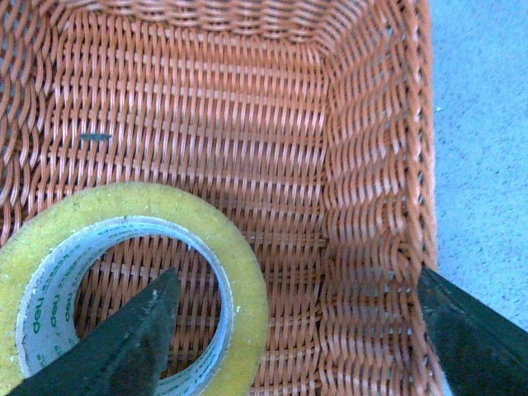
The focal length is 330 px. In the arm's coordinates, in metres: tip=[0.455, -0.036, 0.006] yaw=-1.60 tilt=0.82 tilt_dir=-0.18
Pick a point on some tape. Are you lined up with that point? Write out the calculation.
Tape: pixel (239, 272)
Where the gripper would land if it went straight down: (268, 281)
Offset right in the picture ≈ -0.012 m
Offset up in the picture ≈ 0.004 m
Picture right, in the arm's axes = (cos(yaw), sin(yaw)) = (cos(-1.60), sin(-1.60)) = (-0.029, -1.000)
Picture up, in the arm's axes = (-sin(yaw), cos(yaw)) = (1.000, -0.029)
Move = offset right × picture right + offset up × picture up = -0.012 × (-0.029, -1.000) + 0.004 × (1.000, -0.029) = (0.004, 0.012) m
Goal = tip + move = (0.455, -0.036) + (0.004, 0.012) = (0.459, -0.024) m
Length of the move = √(0.004² + 0.012²) = 0.013 m
Lined up (within 0.02 m)? 0.013 < 0.02, so yes
